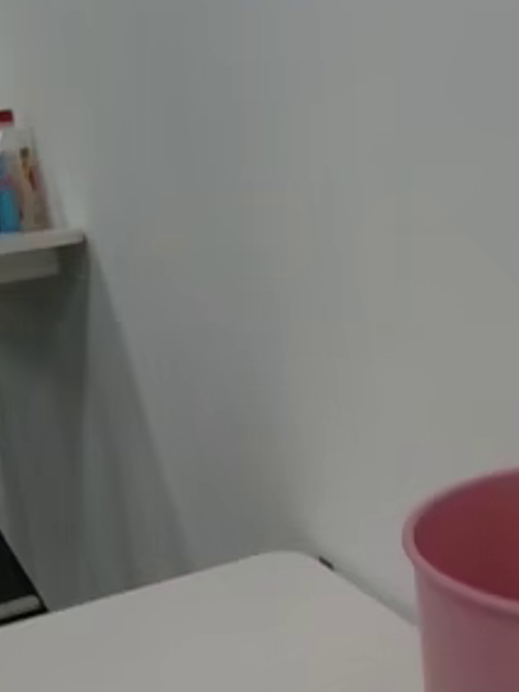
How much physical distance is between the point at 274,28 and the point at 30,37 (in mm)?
872

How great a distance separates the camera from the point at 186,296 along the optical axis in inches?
46.00

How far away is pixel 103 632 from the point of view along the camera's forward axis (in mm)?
812

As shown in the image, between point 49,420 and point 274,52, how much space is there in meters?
1.38

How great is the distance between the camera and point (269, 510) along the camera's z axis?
3.432 ft

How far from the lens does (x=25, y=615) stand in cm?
275.6

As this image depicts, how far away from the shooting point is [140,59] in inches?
46.05

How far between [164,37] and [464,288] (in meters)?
0.57

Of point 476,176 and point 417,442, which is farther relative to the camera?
point 417,442

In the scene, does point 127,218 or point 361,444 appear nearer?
point 361,444

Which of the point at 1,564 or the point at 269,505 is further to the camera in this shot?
the point at 1,564

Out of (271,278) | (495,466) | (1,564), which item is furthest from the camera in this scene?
(1,564)

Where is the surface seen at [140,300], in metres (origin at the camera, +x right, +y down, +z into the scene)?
(-0.166, -0.059, 1.335)

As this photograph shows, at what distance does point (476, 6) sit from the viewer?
2.048 feet

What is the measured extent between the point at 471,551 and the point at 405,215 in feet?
1.13

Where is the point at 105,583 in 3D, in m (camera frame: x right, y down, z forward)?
(-0.312, 0.483, 1.891)

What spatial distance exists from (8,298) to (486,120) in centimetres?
175.9

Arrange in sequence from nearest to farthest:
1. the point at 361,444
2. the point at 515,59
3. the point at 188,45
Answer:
1. the point at 515,59
2. the point at 361,444
3. the point at 188,45

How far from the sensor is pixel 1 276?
154.3 centimetres

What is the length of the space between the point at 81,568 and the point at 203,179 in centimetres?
127.0

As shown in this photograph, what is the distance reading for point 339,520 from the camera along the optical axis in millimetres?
893

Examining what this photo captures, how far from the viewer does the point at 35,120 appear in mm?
1686

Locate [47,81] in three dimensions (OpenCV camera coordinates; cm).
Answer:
(-33.9, -41.5, 156.9)
